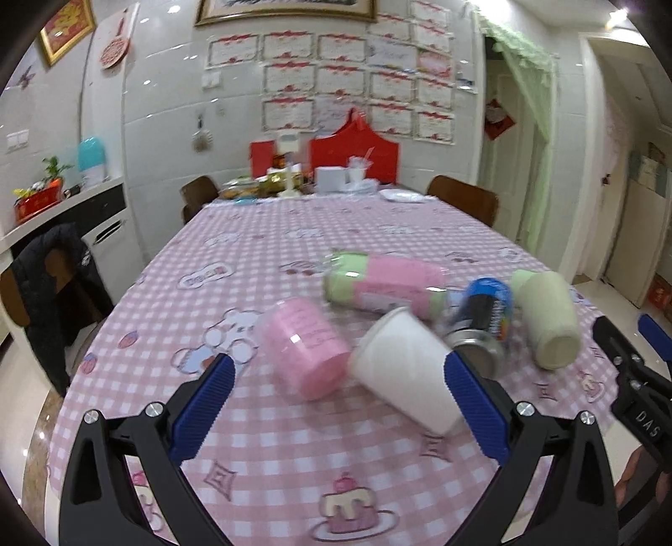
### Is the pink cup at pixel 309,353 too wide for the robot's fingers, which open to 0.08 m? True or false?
false

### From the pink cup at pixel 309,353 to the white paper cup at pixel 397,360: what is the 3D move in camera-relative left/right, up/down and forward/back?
right: 0.062 m, down: 0.004 m, back: 0.009 m

